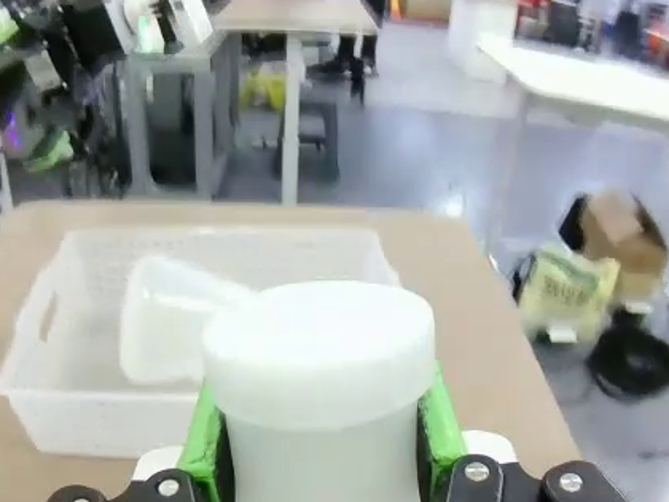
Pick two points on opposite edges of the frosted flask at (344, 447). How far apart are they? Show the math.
Actual span ≈ 4.1 cm
Edge pixels: (231, 447), (414, 447)
Apparent span = 414 - 231 = 183 px
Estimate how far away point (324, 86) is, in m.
3.546
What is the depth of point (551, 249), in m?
1.757
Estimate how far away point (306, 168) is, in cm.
286.5
